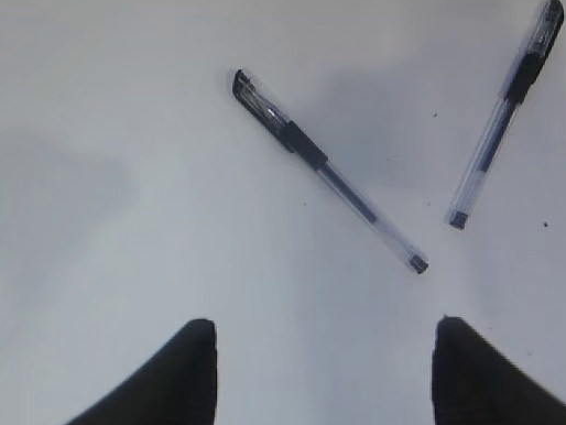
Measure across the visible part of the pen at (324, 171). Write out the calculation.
Physical span ≈ 15.1 cm
Opposite edges: (235, 78), (422, 272)
Span in the image = √((422 - 235)² + (272 - 78)²) = 269 px
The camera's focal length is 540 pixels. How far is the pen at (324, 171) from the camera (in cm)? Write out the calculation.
Distance = focal length · physical span / span in the image = 540 · 15.1 / 269 = 30.3 cm
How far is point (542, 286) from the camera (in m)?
0.324
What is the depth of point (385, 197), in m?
0.311
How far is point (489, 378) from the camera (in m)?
0.091
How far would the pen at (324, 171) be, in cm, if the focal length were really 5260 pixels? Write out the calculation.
Distance = focal length · physical span / span in the image = 5260 · 15.1 / 269 = 295.3 cm
